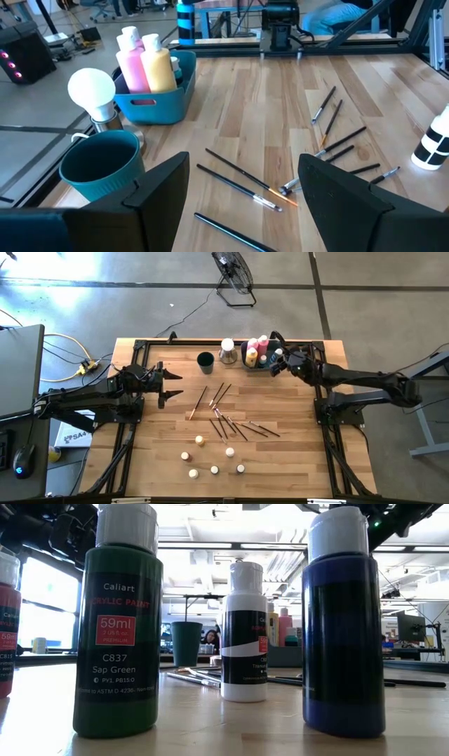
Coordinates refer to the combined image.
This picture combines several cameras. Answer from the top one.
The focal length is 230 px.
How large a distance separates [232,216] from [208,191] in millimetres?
52

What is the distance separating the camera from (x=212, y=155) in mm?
376

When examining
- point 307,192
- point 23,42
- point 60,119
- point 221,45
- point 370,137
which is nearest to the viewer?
point 307,192

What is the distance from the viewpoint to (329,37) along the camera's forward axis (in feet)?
2.375

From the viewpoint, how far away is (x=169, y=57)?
395 mm

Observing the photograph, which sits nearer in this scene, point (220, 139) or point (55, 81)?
point (220, 139)

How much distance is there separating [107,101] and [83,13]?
589.3 centimetres

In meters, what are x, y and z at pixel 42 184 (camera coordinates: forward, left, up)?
(0.331, 0.271, -0.084)

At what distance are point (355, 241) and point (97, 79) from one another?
0.337 m

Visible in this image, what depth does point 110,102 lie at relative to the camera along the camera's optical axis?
1.072 ft

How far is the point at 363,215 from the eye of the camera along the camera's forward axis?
6.5 centimetres

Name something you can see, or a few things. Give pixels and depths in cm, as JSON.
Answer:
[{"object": "blue bin", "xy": [161, 105], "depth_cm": 41.3}]

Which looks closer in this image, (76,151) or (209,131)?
(76,151)

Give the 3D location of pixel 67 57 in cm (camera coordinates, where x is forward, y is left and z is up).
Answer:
(337.2, 237.5, 105.4)

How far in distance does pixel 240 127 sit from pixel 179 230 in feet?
0.708

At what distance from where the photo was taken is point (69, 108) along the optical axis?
2.266 metres

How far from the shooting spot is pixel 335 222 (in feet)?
0.256

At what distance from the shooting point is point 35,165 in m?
1.620
